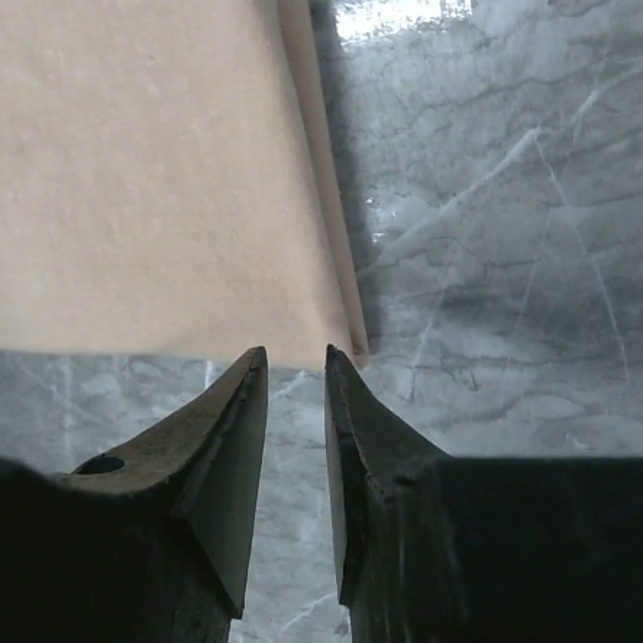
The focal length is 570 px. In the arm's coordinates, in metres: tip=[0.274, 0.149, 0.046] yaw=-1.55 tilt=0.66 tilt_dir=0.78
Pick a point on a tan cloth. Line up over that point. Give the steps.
Tan cloth: pixel (86, 132)
Spot straight below the gripper: (343, 319)
Error right in the picture ≈ -0.094 m
Error up in the picture ≈ 0.050 m
Picture right, in the arm's axes = (cos(yaw), sin(yaw)) = (cos(-1.55), sin(-1.55)) = (0.021, -1.000)
Picture up, in the arm's axes = (-sin(yaw), cos(yaw)) = (1.000, 0.021)
Move = error right * picture right + error up * picture up = -0.094 * (0.021, -1.000) + 0.050 * (1.000, 0.021) = (0.048, 0.095) m
Goal = tip + move = (0.274, 0.149) + (0.048, 0.095) = (0.322, 0.244) m
Length of the move = sqrt(0.048^2 + 0.095^2) = 0.106 m
Lined up to begin with (within 0.02 m)? 0.106 >= 0.02, so no
